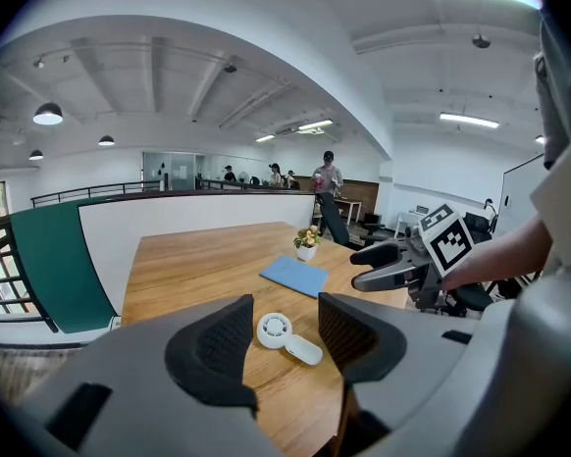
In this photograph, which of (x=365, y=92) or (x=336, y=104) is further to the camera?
(x=365, y=92)

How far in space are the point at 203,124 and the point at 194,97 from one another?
6.181 ft

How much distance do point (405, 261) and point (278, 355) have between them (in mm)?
290

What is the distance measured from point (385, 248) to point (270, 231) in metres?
0.785

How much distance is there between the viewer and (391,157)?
3.272m

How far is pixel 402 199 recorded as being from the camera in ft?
11.607

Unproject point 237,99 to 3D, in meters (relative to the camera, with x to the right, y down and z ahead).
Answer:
(-1.450, -3.933, 3.492)

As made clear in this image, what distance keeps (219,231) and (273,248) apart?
1.235 feet

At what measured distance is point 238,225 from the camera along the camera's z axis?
1.036 m

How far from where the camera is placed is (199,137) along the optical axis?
16.598ft

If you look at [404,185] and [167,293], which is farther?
[404,185]

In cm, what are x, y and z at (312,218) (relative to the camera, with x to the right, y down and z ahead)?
(29.3, -11.1, 158.9)

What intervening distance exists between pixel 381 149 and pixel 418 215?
73.77 inches

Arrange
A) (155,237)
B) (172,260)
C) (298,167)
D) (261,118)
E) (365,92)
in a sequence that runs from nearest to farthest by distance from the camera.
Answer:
1. (172,260)
2. (155,237)
3. (365,92)
4. (261,118)
5. (298,167)

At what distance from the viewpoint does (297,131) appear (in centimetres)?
411.3

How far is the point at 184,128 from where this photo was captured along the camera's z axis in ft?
14.896

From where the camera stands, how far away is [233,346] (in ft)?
0.270

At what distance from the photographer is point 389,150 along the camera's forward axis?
307.2cm

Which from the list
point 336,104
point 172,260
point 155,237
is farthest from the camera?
point 336,104

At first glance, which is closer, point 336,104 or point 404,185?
point 336,104

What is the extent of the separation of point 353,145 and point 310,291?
537.6cm

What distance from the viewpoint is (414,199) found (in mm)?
3303

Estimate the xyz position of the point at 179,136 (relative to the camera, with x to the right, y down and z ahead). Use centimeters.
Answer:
(-425.6, -362.5, 452.4)
